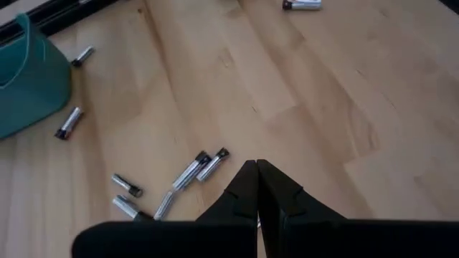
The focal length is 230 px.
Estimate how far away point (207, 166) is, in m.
0.25
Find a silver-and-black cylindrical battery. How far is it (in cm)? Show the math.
Position in the image: (62, 133)
Edges: (59, 138), (81, 109)
Apparent size = sqrt((81 - 59)^2 + (138 - 109)^2) = 36 px
True size ≈ 4.8 cm
Distance = focal length * true size / apparent size = 230 * 4.8 / 36 = 30.7 cm
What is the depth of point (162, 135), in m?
0.29
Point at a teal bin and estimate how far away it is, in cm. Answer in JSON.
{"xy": [36, 85], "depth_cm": 29.9}
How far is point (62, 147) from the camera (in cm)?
31.8
